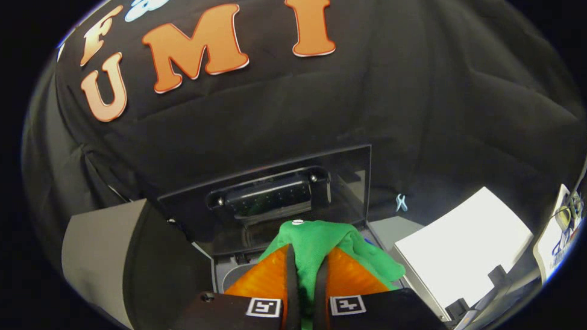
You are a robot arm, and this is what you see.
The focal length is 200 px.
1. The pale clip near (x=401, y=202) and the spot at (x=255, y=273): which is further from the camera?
The pale clip near (x=401, y=202)
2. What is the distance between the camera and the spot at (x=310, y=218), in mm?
~373 mm
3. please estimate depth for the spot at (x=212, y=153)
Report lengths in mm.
~815 mm
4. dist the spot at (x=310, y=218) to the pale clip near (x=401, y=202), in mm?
~1098 mm
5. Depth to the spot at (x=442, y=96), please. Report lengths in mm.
~672 mm
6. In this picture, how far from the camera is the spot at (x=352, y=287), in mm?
~76 mm
